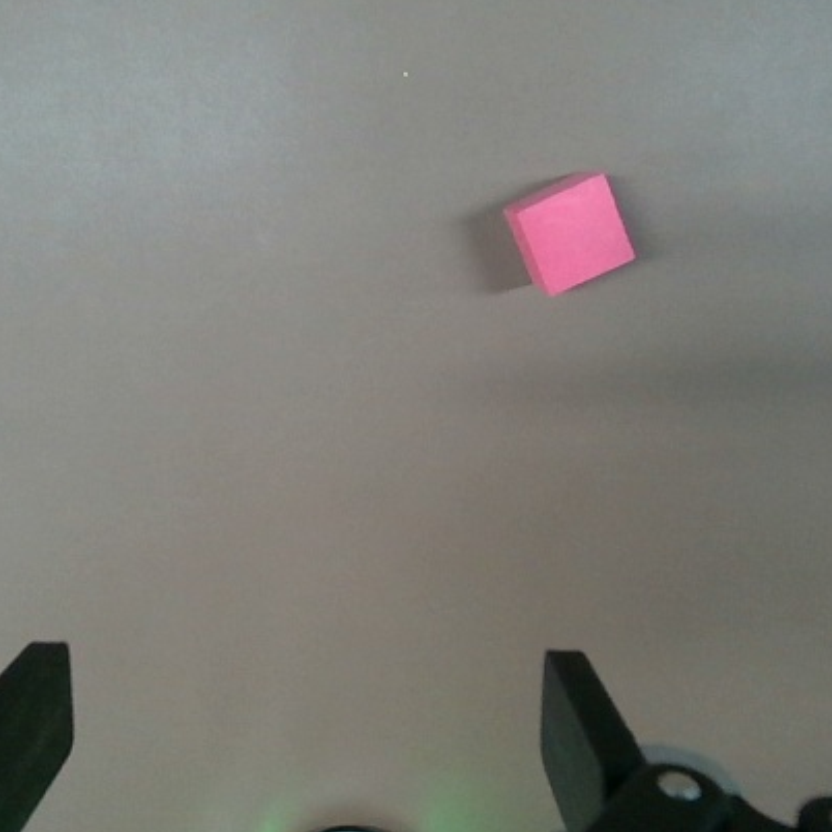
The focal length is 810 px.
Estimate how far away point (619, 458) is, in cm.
61.4
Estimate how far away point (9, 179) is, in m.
0.579
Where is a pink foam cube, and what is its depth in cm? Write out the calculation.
Location: (570, 232)
Edges: (522, 252), (618, 213)
Apparent span = √((618 − 522)² + (252 − 213)²) = 104 px
Actual span ≈ 6.4 cm
Distance = focal length × actual span ÷ apparent span = 810 × 6.4 ÷ 104 = 49.8 cm
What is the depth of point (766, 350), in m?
0.586
